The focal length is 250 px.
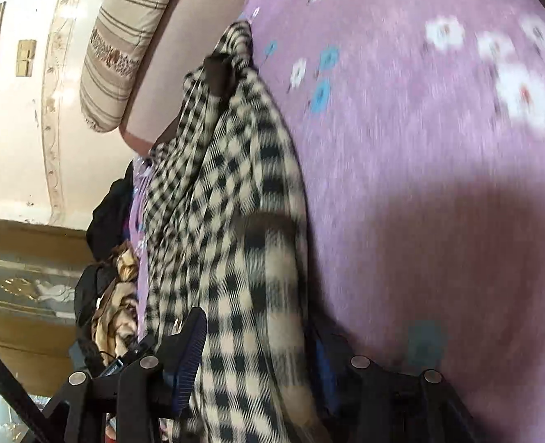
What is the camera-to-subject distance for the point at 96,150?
3.020ft

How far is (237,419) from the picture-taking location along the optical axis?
0.107m

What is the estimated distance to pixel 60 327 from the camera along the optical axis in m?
0.883

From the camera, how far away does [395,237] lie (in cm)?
7.9

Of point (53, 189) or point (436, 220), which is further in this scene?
point (53, 189)

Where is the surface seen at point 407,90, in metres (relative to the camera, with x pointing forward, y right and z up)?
(0.081, 0.055, 0.054)

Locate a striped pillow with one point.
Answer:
[121, 43]

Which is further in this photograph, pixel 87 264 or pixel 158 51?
pixel 87 264

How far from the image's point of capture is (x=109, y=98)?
1.702 feet

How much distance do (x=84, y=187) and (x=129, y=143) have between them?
2.242 feet

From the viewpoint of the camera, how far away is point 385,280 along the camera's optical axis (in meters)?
0.079

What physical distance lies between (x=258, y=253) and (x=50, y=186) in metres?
1.499

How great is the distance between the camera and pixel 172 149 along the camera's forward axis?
1.394 feet

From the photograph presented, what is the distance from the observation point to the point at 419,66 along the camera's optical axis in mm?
76

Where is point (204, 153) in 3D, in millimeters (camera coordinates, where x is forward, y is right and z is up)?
(273, -76, 78)

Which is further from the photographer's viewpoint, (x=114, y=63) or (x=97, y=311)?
(x=97, y=311)

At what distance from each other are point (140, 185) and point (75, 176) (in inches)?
25.03
